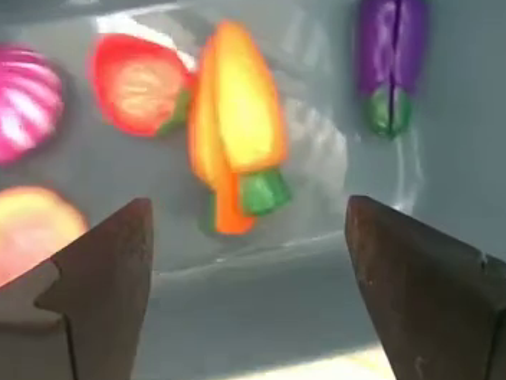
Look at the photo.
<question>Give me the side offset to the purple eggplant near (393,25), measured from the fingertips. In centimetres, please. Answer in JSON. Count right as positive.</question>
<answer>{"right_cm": 7.7}</answer>
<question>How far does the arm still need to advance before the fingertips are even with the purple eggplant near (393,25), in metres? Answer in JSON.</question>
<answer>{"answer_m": 0.128}</answer>
